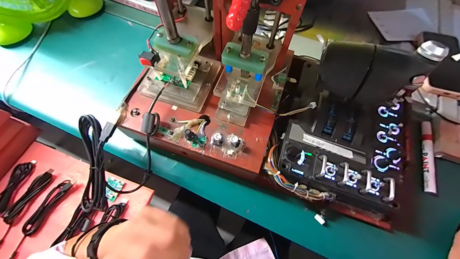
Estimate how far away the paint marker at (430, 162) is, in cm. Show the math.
Opposite edges: (425, 120), (430, 193)
Actual size parallel to the image plane ≈ 13.6 cm
Size in the image = √((430 − 425)² + (193 − 120)²) = 73 px
Focal length ≈ 200 px
Depth = focal length × actual size / size in the image = 200 × 13.6 / 73 = 37.3 cm
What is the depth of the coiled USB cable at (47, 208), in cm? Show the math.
Opposite edges: (68, 180), (24, 235)
Actual size parallel to the image plane ≈ 19.8 cm
Size in the image = √((68 − 24)² + (235 − 180)²) = 70 px
Depth = focal length × actual size / size in the image = 200 × 19.8 / 70 = 56.6 cm
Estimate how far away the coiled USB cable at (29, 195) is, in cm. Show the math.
Opposite edges: (52, 169), (4, 221)
Actual size parallel to the image plane ≈ 20.3 cm
Size in the image = √((52 − 4)² + (221 − 169)²) = 71 px
Depth = focal length × actual size / size in the image = 200 × 20.3 / 71 = 57.2 cm
